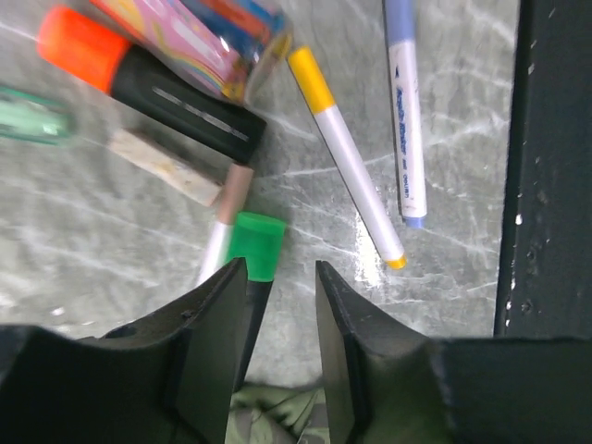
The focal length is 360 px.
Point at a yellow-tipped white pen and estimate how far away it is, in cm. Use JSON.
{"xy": [347, 157], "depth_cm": 18.4}
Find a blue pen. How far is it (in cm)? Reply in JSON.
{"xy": [407, 111], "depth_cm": 17.8}
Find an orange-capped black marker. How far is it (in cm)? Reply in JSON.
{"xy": [158, 92], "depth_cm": 16.7}
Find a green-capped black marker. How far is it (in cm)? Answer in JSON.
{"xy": [256, 244], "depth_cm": 18.1}
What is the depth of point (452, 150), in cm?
19.2
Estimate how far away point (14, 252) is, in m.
0.20
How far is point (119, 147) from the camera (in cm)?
16.7
